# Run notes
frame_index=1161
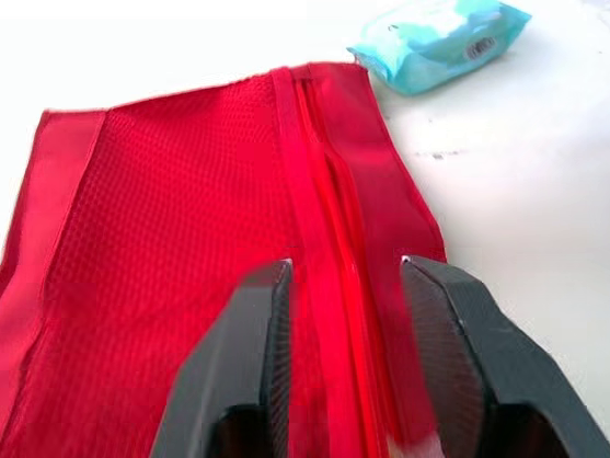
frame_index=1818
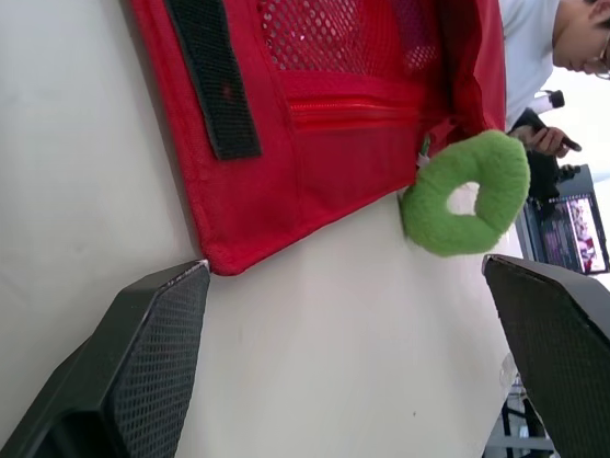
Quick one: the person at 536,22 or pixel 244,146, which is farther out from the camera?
the person at 536,22

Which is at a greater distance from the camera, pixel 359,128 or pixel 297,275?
pixel 359,128

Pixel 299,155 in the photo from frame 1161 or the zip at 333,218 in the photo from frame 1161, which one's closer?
the zip at 333,218 in the photo from frame 1161

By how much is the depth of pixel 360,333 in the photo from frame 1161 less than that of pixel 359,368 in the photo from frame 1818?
4.5cm

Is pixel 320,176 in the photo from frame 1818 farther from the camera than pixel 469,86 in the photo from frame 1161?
no

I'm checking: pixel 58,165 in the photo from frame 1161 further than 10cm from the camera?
yes

